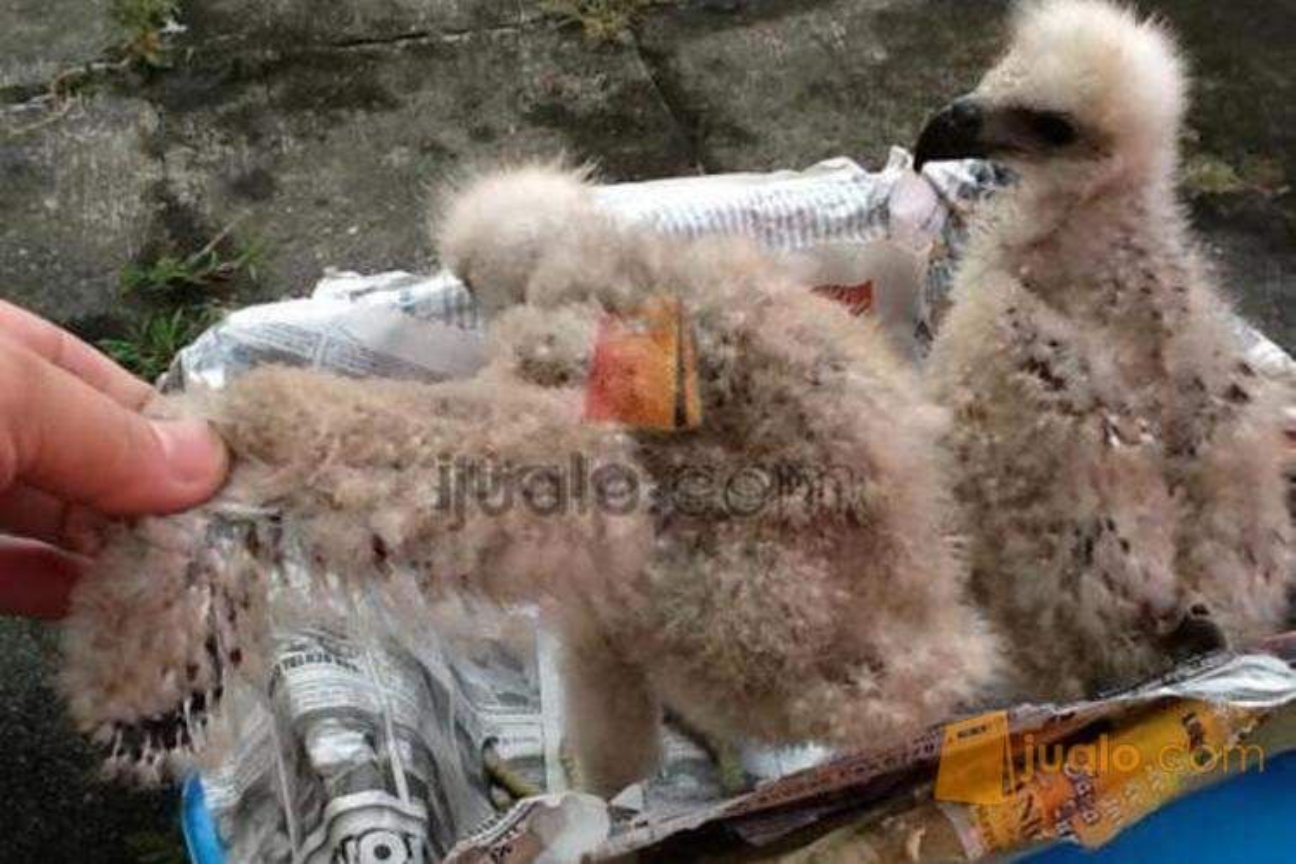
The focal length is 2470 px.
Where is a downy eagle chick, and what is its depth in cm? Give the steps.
Pixel: (624, 583)
Edges: (113, 541), (942, 479)
Size in pixels = √((942 - 113)² + (541 - 479)²) = 831 px
True size ≈ 31.0 cm
Distance = focal length · true size / size in pixels = 2470 · 31.0 / 831 = 92.1 cm
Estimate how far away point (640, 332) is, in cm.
92.9
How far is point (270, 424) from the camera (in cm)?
81.2
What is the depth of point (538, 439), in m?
0.85
